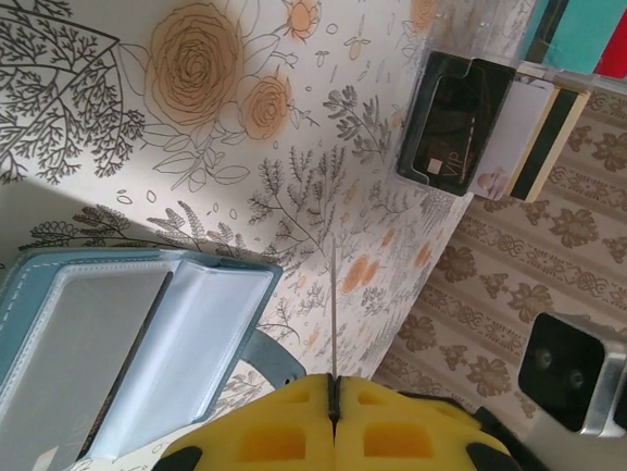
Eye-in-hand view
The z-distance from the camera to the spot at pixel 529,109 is 28.9 centimetres.
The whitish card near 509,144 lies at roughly 30.3 centimetres from the camera.
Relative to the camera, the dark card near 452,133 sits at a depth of 29.5 centimetres.
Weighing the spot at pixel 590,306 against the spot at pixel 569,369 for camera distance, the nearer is the spot at pixel 569,369.
